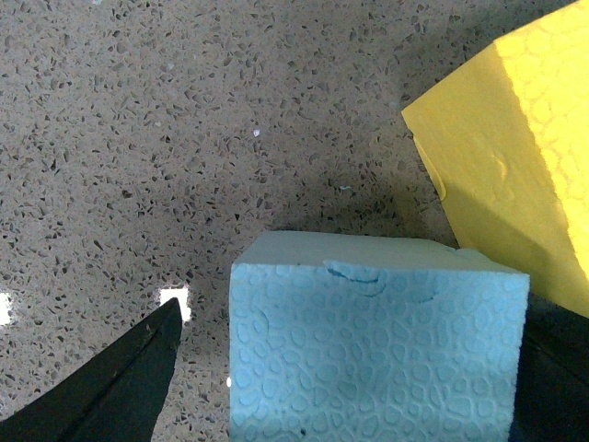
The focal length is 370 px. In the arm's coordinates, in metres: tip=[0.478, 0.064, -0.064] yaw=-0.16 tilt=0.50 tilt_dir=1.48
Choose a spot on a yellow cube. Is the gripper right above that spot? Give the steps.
Yellow cube: at (515, 146)
Spot straight below the gripper: (323, 307)
Gap right in the picture ≈ 0.036 m
Gap up in the picture ≈ 0.039 m
Picture right, in the arm's axes = (cos(yaw), sin(yaw)) = (cos(-0.16), sin(-0.16)) = (0.987, -0.159)
Picture up, in the arm's axes = (-sin(yaw), cos(yaw)) = (0.159, 0.987)
Move = gap right · picture right + gap up · picture up = 0.036 · (0.987, -0.159) + 0.039 · (0.159, 0.987) = (0.042, 0.033) m
Goal = tip + move = (0.478, 0.064) + (0.042, 0.033) = (0.520, 0.097) m
Length of the move = √(0.042² + 0.033²) = 0.053 m
Lined up (within 0.02 m)? 0.053 ≥ 0.02, so no
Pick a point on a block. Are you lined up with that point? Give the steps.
Block: at (377, 340)
Spot straight below the gripper: (323, 307)
Gap right in the picture ≈ 0.009 m
Gap up in the picture ≈ 0.000 m
Picture right, in the arm's axes = (cos(yaw), sin(yaw)) = (cos(-0.16), sin(-0.16)) = (0.987, -0.159)
Picture up, in the arm's axes = (-sin(yaw), cos(yaw)) = (0.159, 0.987)
Move = gap right · picture right + gap up · picture up = 0.009 · (0.987, -0.159) + 0.000 · (0.159, 0.987) = (0.009, -0.001) m
Goal = tip + move = (0.478, 0.064) + (0.009, -0.001) = (0.487, 0.063) m
Length of the move = √(0.009² + (-0.001)²) = 0.009 m
Lined up (within 0.02 m)? 0.009 < 0.02, so yes
